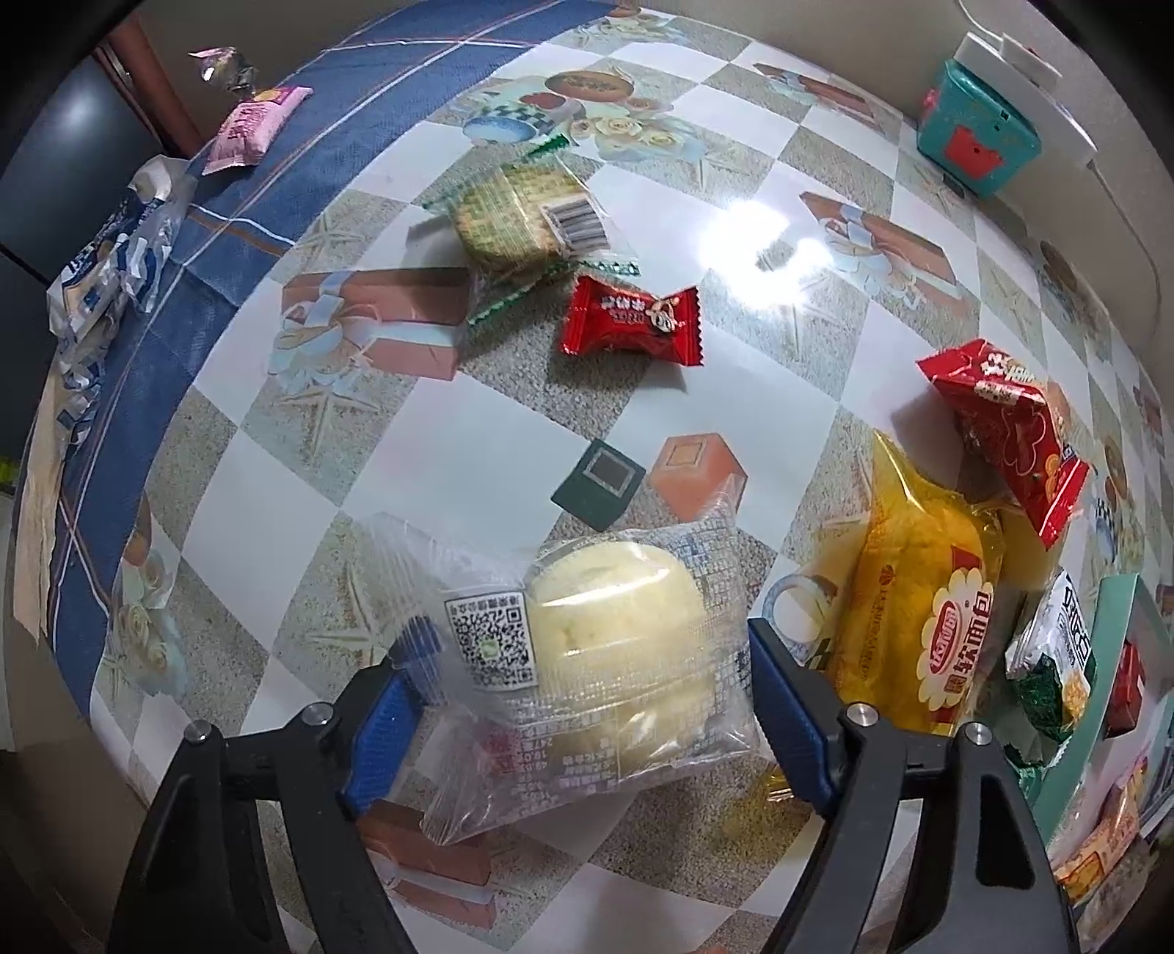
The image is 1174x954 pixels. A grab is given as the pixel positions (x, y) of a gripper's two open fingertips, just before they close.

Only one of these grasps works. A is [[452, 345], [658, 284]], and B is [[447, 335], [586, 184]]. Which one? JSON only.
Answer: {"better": "B", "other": "slips"}

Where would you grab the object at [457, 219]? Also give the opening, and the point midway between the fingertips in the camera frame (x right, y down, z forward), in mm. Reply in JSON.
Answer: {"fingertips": [[427, 253], [620, 216]], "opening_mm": 76, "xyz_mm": [-24, -104, 148]}

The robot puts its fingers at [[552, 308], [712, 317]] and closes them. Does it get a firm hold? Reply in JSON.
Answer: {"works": true}

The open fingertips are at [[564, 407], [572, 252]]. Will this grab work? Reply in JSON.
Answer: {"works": false, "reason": "blocked"}

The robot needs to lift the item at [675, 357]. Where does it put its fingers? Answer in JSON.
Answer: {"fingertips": [[522, 348], [730, 312]]}

